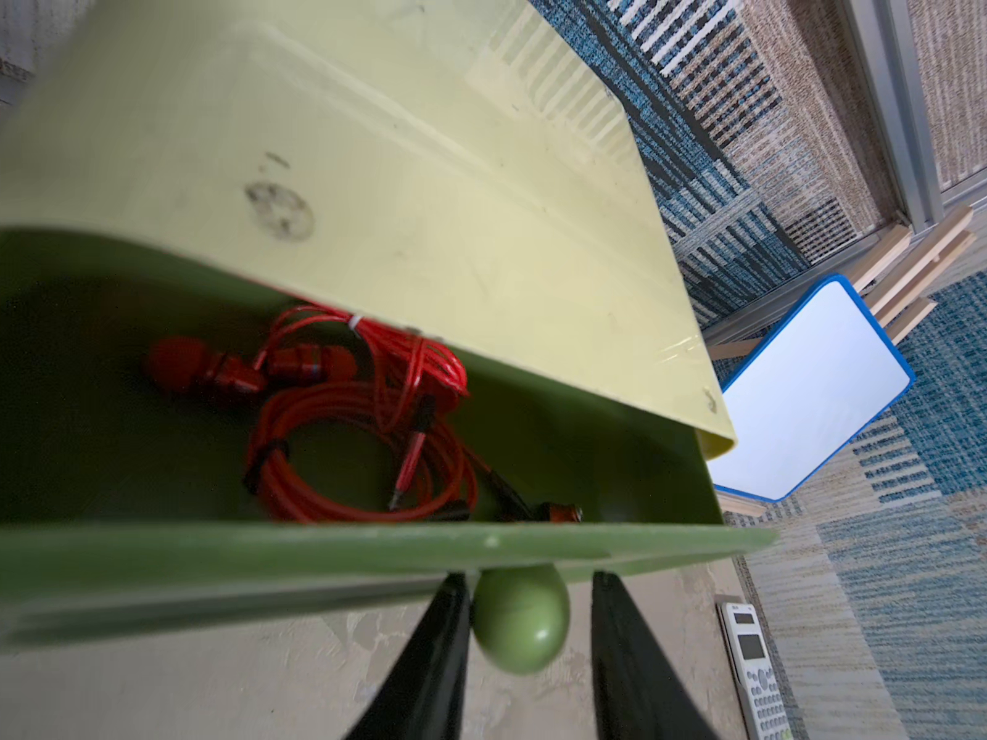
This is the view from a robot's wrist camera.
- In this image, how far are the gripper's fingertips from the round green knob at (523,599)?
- around 1.3 centimeters
